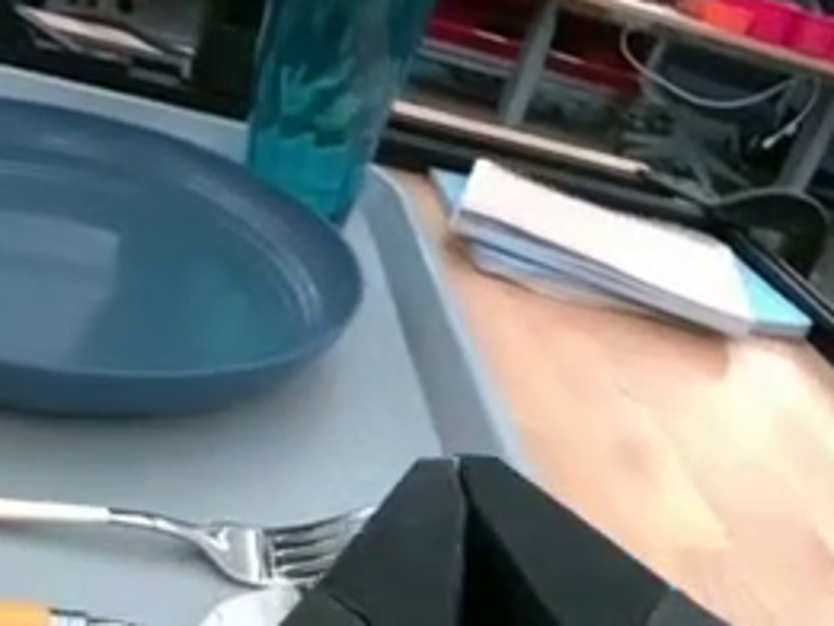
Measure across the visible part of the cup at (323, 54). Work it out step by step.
Real span ≈ 7.2 cm
Endpoints: (263, 32), (401, 84)
Span in the image = √((401 − 263)² + (84 − 32)²) = 147 px
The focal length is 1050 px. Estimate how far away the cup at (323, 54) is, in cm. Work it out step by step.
Distance = focal length × real span / span in the image = 1050 × 7.2 / 147 = 51.4 cm
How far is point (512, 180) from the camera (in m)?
0.67
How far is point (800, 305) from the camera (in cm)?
63.5
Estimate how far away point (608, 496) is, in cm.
40.1
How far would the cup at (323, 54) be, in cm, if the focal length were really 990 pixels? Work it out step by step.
Distance = focal length × real span / span in the image = 990 × 7.2 / 147 = 48.5 cm
